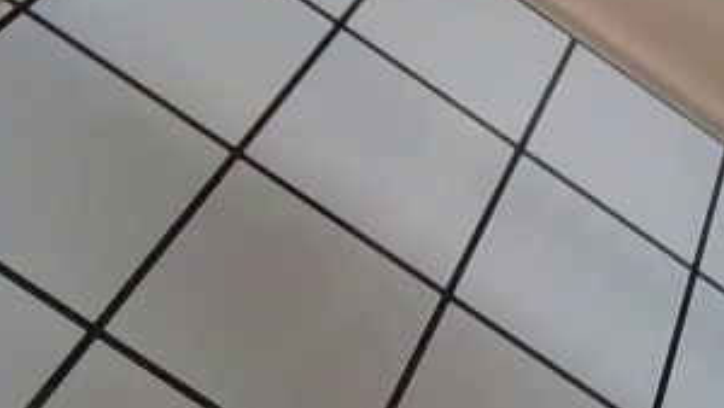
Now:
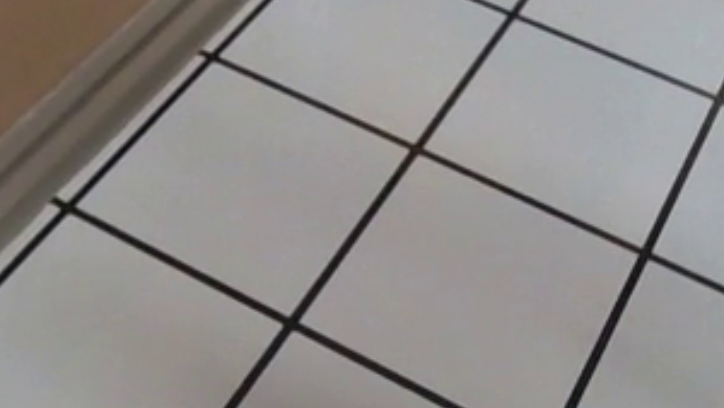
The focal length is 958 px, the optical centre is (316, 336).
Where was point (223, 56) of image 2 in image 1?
[33, 9]
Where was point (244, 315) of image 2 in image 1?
[44, 314]
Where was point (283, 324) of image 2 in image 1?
[86, 330]
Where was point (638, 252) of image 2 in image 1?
[441, 292]
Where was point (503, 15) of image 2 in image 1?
[330, 23]
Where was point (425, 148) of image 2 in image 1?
[246, 153]
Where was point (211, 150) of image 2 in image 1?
[14, 117]
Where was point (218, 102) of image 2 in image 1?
[25, 61]
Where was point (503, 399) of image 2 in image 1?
out of view
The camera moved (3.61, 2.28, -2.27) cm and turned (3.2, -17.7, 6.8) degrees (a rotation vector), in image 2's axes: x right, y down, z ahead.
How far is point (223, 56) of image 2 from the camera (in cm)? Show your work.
In image 1: (33, 9)
Lens distortion: small
Corrected for the turn = (33, 9) rotated by (-3.2, 17.7, -6.8) degrees = (307, 98)
Disparity in x = 307 - 223 = 84 px
Pixels from centre = 307 - 316 = -9 px
Depth = (focal length × move right - pixels from centre × move ahead) / disparity = (958 × 3.61 - (-9) × (-2.27)) / 84 = (3458.38 - 20.43) / 84 = 3437.95 / 84 = 40.9 cm
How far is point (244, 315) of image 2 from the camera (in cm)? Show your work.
In image 1: (44, 314)
Lens distortion: small
Corrected for the turn = (44, 314) rotated by (-3.2, 17.7, -6.8) degrees = (349, 382)
Disparity in x = 349 - 244 = 105 px
Pixels from centre = 349 - 316 = 33 px
Depth = (focal length × move right - pixels from centre × move ahead) / disparity = (958 × 3.61 - 33 × (-2.27)) / 105 = (3458.38 - (-74.91)) / 105 = 3533.29 / 105 = 33.7 cm
